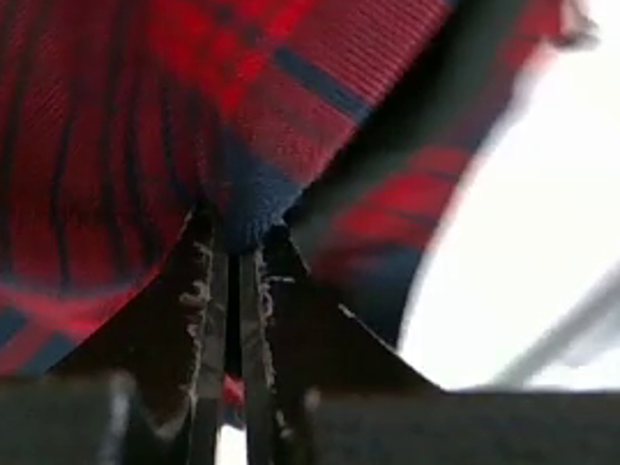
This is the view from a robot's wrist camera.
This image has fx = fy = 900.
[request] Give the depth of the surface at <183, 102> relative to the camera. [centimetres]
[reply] Approx. 12.8 cm
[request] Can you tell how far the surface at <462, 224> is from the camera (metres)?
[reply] Approx. 0.414 m
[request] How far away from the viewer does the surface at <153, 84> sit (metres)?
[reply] Approx. 0.131 m
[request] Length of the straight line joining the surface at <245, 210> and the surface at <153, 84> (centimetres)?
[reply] Approx. 2.5 cm
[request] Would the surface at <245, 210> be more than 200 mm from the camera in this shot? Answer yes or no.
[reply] No
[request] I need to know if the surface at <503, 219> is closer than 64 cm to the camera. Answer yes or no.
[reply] Yes
